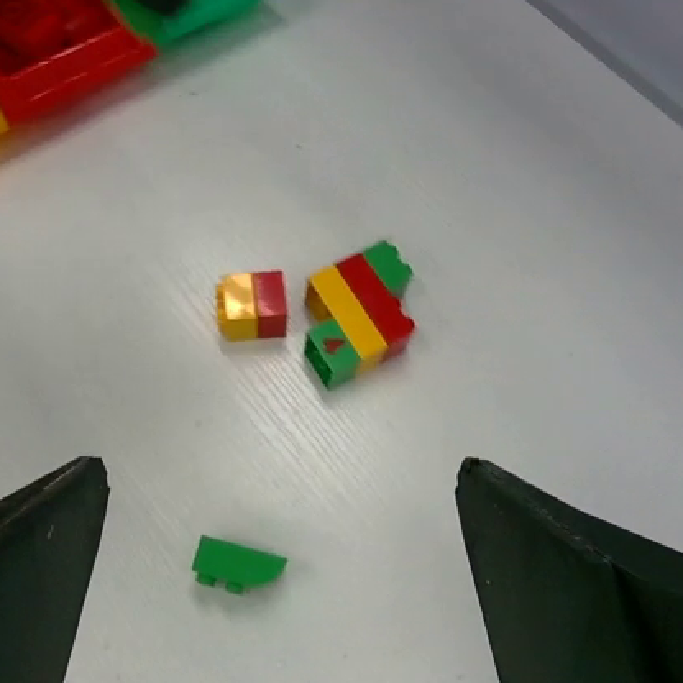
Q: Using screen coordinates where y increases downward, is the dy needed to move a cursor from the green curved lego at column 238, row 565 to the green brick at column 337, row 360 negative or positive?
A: negative
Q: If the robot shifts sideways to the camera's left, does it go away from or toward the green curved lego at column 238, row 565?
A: toward
